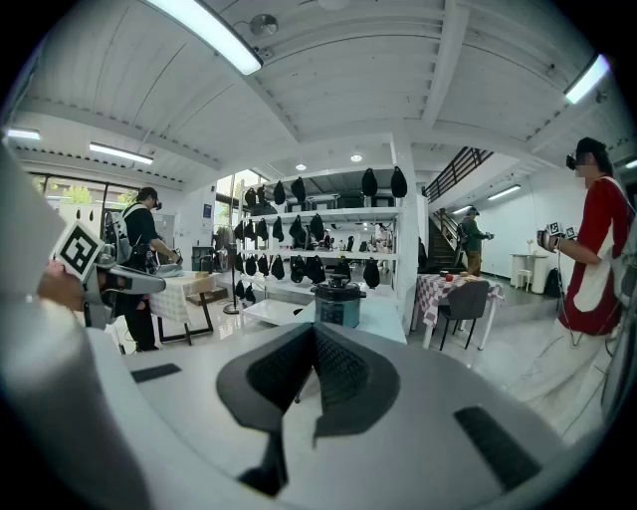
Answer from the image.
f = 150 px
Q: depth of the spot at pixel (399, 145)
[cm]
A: 157.4 centimeters
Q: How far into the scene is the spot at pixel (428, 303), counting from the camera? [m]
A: 1.296 meters
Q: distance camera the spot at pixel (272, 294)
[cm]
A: 248.9 centimeters
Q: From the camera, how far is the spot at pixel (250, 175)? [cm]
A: 559.4 centimeters
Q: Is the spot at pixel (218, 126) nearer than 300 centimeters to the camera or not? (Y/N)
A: Y
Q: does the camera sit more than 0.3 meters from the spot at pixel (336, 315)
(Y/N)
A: Y
